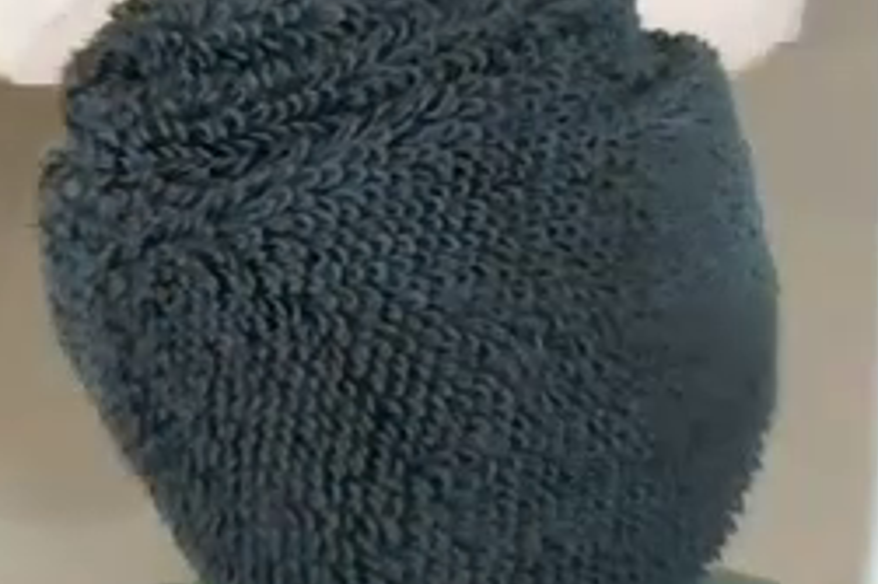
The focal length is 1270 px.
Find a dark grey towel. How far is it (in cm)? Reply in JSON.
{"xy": [411, 271], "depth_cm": 9.8}
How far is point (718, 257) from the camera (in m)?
0.11
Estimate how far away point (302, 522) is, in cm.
9.9
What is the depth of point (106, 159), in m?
0.10
